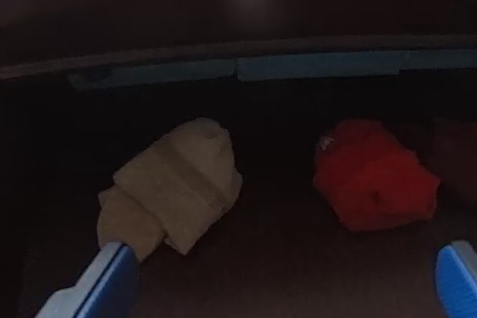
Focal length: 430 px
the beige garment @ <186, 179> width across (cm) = 5.7
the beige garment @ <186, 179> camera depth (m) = 0.215
